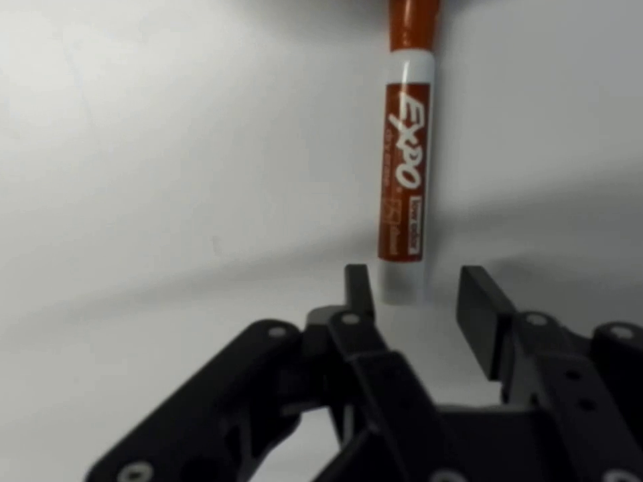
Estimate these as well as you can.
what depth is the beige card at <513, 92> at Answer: No beige card in view
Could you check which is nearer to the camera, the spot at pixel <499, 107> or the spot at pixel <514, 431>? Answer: The spot at pixel <514, 431>
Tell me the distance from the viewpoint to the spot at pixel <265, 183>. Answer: Roughly 0.188 m
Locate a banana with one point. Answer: Banana not found
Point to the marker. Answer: <406, 168>
